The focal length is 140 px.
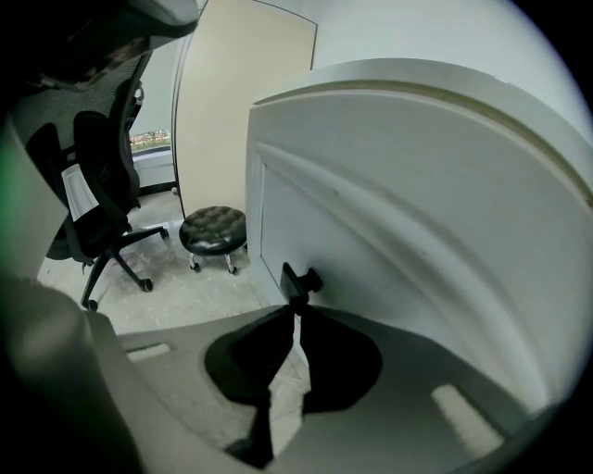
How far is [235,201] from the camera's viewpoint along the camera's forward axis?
957 mm

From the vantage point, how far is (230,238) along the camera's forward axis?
0.556m

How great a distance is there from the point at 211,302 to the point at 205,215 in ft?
1.356

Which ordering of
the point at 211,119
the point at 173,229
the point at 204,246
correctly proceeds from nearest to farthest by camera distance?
the point at 204,246
the point at 211,119
the point at 173,229

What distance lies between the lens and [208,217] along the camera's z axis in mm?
613

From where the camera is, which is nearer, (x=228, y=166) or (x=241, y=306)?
(x=241, y=306)

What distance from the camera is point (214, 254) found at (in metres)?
0.519

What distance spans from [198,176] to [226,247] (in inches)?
22.99

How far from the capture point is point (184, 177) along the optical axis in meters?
0.698

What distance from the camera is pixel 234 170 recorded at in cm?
85.0

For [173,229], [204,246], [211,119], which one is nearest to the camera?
[204,246]

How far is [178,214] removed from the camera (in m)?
0.900

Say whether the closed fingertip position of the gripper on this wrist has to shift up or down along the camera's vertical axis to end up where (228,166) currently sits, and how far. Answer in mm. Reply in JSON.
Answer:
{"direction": "up", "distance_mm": 512}

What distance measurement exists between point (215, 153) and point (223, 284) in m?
0.782

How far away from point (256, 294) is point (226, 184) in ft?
2.425

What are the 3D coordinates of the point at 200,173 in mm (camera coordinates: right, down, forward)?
(-621, -395, 742)

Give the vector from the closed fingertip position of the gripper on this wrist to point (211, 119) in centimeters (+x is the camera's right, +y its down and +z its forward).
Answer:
(-51.3, -75.0, 51.0)

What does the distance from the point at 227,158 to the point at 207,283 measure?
759 millimetres

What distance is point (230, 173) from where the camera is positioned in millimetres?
843

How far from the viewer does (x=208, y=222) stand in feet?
1.913

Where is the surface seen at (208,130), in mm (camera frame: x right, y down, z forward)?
(-544, -638, 638)

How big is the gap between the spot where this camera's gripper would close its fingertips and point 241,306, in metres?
0.547

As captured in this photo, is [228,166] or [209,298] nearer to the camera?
[209,298]

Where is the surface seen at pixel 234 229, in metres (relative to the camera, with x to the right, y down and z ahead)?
(-0.286, -0.029, 0.599)

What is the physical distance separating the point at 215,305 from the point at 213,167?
2.648 feet

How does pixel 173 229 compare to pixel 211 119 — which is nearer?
pixel 211 119
